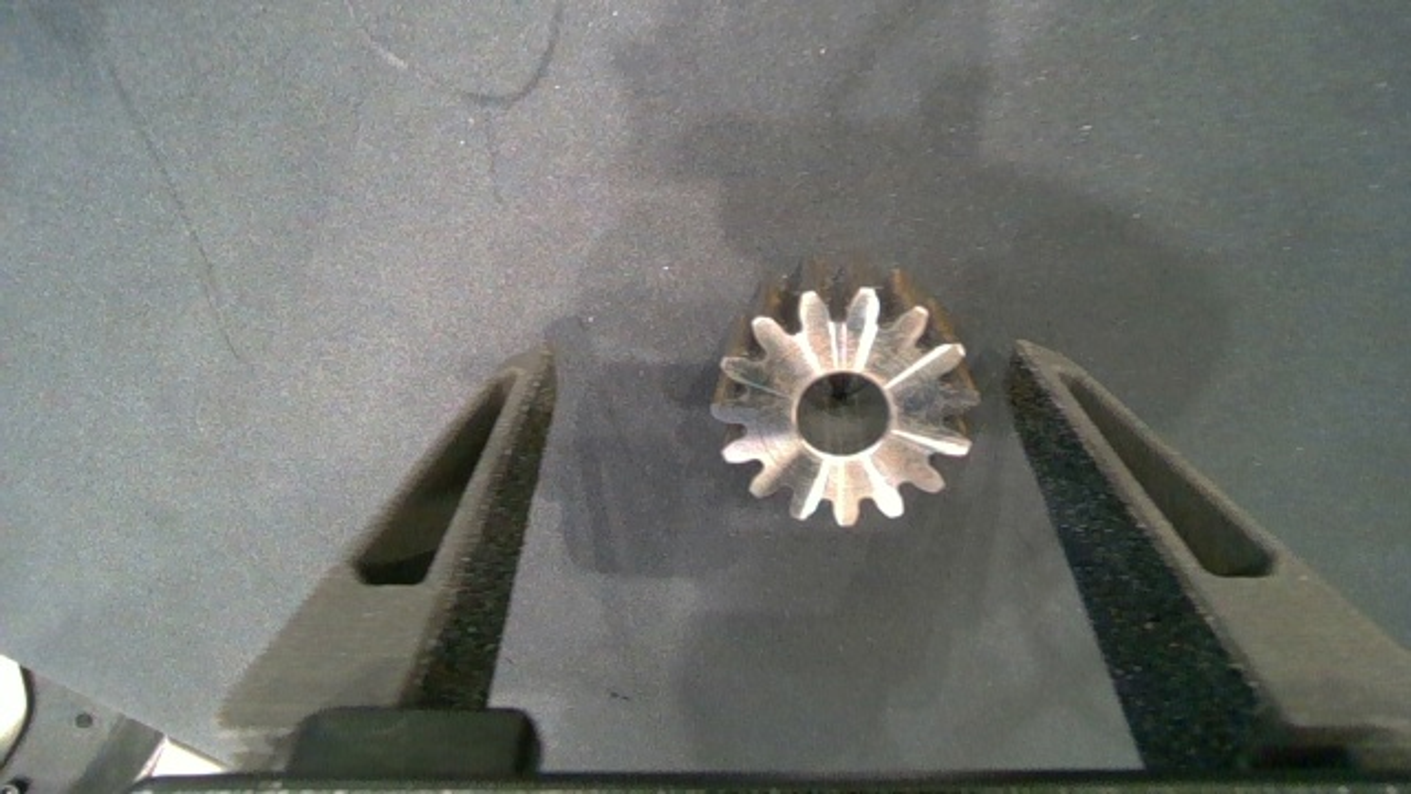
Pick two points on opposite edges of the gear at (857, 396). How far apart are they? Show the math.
Real size ~ 3.7 cm
Edge pixels: (734, 425), (966, 371)
Size in the image = sqrt((966 - 734)**2 + (425 - 371)**2) = 238 px
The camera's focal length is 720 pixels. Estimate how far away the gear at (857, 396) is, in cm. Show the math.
Distance = focal length * real size / size in the image = 720 * 3.7 / 238 = 11.2 cm
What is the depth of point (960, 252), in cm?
12.7
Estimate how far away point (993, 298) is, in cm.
13.0
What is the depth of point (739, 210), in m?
0.129
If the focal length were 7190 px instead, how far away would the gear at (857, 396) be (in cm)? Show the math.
Distance = focal length * real size / size in the image = 7190 * 3.7 / 238 = 111.8 cm
